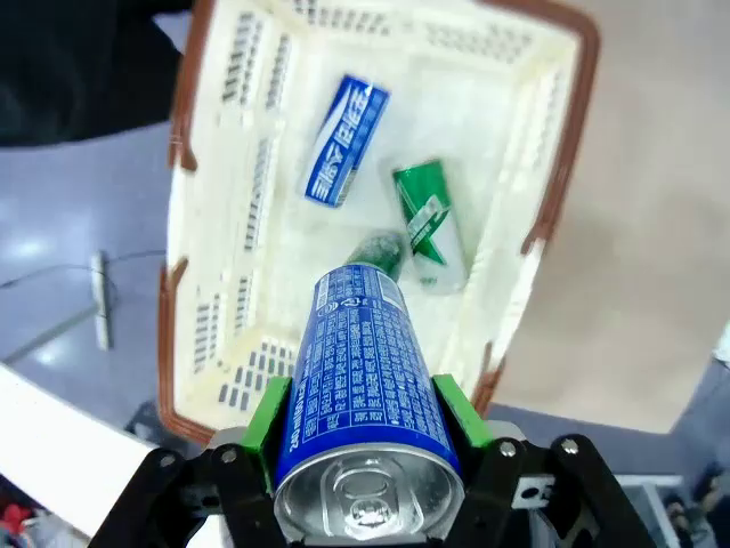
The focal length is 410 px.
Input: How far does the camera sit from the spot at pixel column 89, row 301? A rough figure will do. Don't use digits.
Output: one thousand five hundred ninety-five millimetres
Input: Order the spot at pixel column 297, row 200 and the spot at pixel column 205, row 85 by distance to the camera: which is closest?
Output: the spot at pixel column 205, row 85
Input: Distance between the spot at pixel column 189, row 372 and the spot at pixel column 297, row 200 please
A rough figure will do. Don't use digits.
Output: two hundred nineteen millimetres
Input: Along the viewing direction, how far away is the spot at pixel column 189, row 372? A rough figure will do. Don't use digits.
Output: three hundred fifty-two millimetres
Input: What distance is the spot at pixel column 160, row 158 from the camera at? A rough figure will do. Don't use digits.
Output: one thousand three hundred forty-one millimetres
